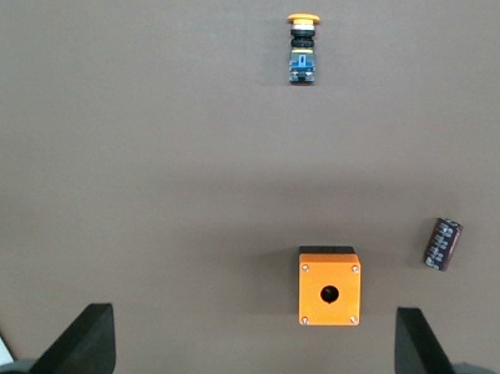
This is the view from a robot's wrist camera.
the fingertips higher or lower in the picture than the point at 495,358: Higher.
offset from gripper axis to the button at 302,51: Right 2.8cm, then up 12.0cm.
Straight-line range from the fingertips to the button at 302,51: 43.5cm.
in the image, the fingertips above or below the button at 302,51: Below.
